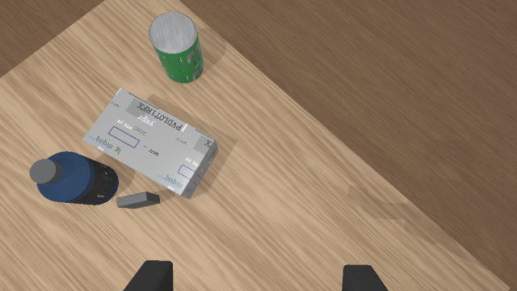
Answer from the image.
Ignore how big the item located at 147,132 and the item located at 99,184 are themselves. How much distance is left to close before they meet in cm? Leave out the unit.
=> 1.8
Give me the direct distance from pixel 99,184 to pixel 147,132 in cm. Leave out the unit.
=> 10.3
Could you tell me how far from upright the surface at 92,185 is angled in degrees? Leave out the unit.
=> 0
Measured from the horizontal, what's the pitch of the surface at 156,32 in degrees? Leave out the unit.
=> 0
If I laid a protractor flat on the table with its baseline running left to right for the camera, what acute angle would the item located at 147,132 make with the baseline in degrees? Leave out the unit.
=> 28
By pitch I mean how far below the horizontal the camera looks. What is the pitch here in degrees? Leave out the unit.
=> 75
